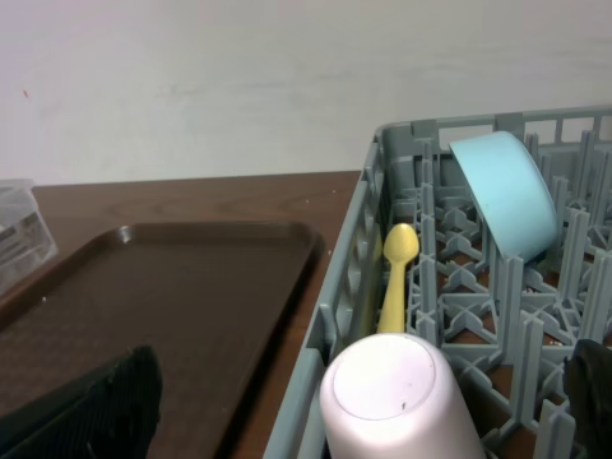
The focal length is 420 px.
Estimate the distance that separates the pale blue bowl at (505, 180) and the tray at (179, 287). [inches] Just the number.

13.0

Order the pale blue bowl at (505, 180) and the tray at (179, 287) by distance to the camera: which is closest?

pale blue bowl

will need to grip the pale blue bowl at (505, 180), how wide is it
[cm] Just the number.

5.2

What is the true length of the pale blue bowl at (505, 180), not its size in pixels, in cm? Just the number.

9.9

